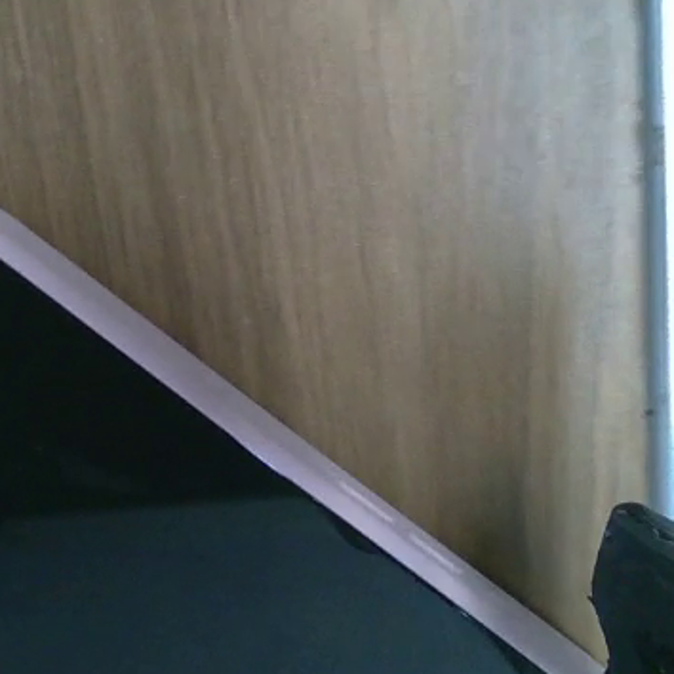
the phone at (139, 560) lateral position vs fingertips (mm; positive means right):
-17
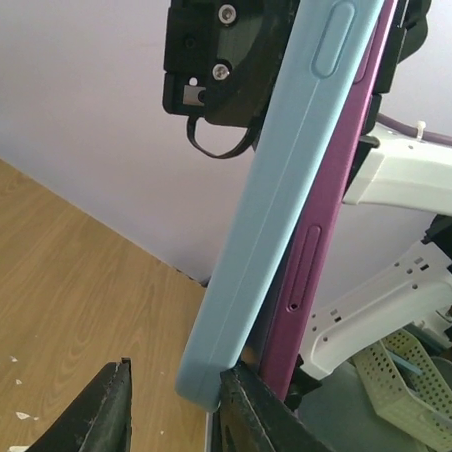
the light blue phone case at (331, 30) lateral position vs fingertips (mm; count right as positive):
+25
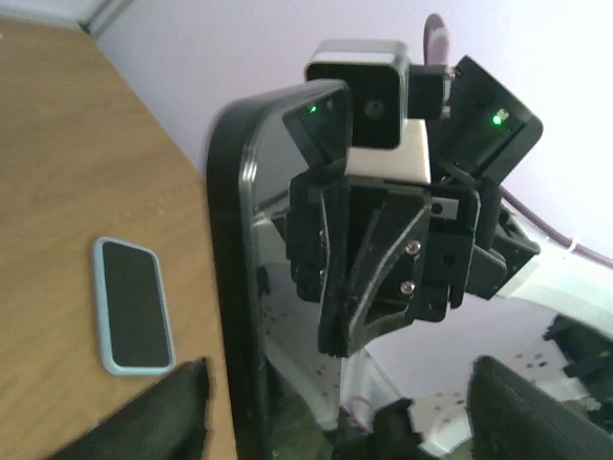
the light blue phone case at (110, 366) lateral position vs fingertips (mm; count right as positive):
-205
